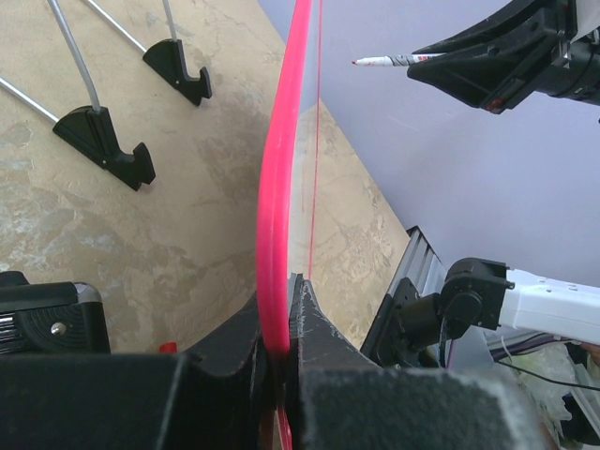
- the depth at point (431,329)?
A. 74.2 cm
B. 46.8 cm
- B. 46.8 cm
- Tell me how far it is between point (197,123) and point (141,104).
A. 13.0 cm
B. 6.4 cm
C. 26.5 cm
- B. 6.4 cm
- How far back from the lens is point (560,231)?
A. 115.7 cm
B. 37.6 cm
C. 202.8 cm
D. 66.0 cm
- D. 66.0 cm
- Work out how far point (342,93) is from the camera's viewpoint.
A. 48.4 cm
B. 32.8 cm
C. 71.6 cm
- C. 71.6 cm
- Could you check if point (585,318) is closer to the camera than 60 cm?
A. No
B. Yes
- B. Yes
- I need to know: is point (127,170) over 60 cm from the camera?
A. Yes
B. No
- B. No
